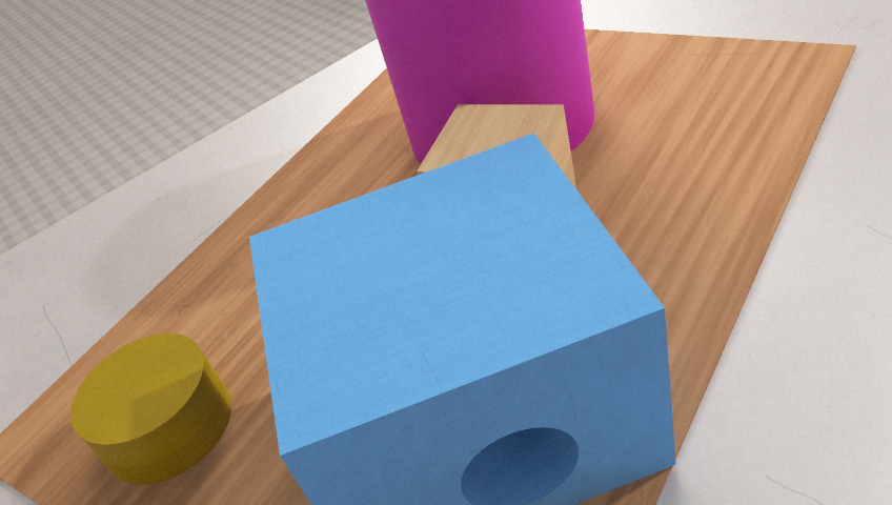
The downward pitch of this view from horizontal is 40 deg.
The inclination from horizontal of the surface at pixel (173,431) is 90 deg.
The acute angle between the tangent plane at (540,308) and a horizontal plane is 0 deg.
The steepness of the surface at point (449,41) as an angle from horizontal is 90 deg.
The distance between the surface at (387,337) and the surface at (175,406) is 9.0 cm.
